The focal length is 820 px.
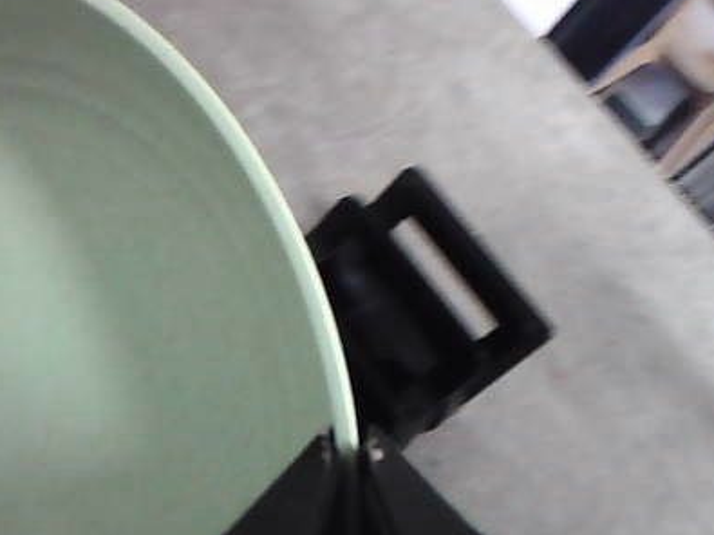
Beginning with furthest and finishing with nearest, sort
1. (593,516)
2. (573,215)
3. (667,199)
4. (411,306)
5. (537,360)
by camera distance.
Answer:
(667,199) → (573,215) → (537,360) → (593,516) → (411,306)

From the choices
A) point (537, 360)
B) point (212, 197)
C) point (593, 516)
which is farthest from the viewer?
point (537, 360)

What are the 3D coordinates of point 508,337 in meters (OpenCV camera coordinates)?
(0.078, 0.036, 0.422)

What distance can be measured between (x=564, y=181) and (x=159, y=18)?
0.405 m

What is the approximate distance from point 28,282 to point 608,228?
665 mm

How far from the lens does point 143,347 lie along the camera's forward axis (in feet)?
0.567

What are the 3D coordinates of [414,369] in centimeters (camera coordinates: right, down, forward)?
(2.9, 5.1, 40.9)

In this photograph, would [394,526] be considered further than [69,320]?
No

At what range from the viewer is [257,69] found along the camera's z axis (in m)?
0.582

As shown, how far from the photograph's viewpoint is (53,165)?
0.174m

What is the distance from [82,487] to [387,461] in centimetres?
9.1

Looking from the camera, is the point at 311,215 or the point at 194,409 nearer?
the point at 194,409

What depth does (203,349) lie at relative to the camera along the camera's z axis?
0.542ft

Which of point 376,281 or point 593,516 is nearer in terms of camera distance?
point 376,281

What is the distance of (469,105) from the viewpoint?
754mm

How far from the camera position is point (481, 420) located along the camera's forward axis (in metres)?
0.478

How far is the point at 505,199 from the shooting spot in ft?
2.228

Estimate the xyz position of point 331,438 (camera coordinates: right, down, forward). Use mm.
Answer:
(-4, 26, 125)

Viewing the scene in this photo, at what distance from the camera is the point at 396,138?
25.04 inches

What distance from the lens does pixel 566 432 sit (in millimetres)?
521

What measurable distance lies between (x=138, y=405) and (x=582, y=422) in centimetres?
42.2

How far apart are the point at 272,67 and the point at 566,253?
0.932 ft

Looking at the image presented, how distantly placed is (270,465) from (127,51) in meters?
0.081
